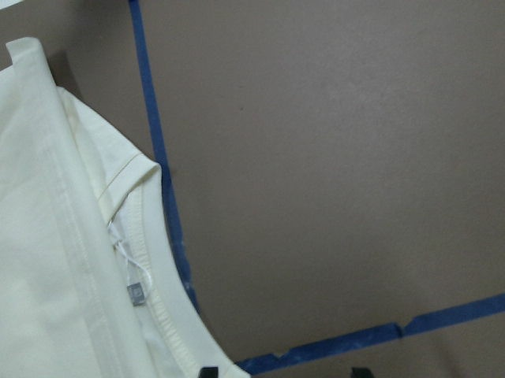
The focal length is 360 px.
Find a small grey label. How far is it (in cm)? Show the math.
Pixel: (136, 291)
Opposite edges: (133, 283), (139, 304)
Size in the image = √((139 - 133)² + (304 - 283)²) = 22 px
Physical size ≈ 1.5 cm
Distance from the camera = focal length · physical size / size in the image = 360 · 1.5 / 22 = 24.5 cm
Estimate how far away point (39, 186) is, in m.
0.31
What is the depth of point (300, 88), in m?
0.29
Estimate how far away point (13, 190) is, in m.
0.32
